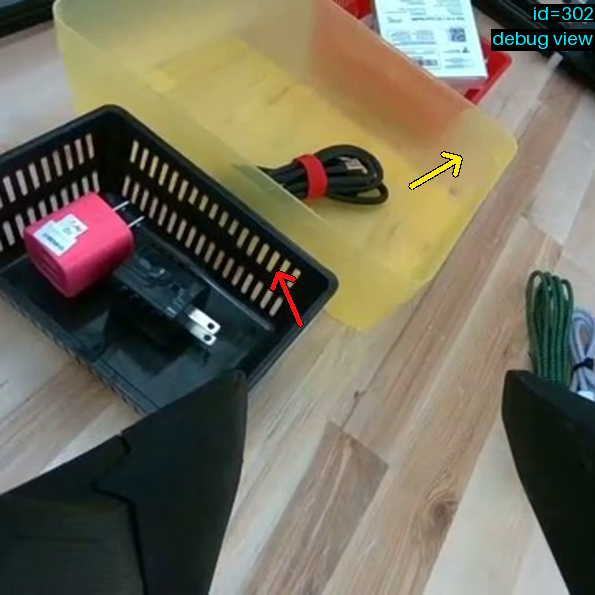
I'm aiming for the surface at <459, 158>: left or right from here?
right

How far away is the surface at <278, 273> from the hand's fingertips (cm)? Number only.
18.2

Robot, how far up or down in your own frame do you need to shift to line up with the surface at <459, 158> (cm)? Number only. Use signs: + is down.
-2.0

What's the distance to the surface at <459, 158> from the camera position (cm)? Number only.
40.6

